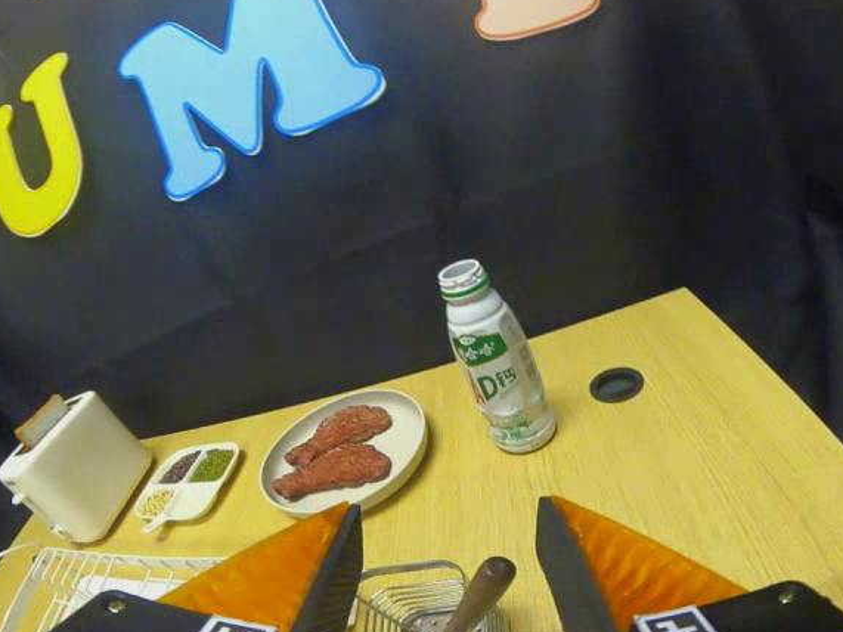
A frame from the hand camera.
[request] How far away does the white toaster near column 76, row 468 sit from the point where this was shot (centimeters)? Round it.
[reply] 47 centimeters.
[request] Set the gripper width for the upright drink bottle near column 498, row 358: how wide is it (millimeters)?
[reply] 56 millimeters.
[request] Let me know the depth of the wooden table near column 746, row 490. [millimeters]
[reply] 268 millimeters.
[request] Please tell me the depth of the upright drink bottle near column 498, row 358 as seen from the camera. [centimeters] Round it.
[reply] 35 centimeters.
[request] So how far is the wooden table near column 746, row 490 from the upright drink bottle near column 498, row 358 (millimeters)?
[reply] 215 millimeters.
